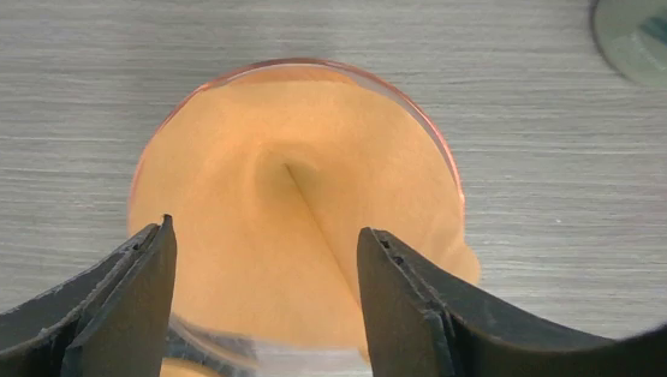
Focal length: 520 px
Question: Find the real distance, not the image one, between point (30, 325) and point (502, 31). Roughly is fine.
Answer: Approximately 0.40 m.

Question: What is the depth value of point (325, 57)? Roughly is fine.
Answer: Approximately 0.39 m.

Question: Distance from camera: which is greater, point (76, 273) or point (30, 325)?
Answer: Point (76, 273).

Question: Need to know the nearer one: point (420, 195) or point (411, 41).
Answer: Point (420, 195).

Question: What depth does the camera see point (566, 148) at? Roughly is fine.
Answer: Approximately 0.42 m.

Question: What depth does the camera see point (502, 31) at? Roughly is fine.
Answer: Approximately 0.40 m.

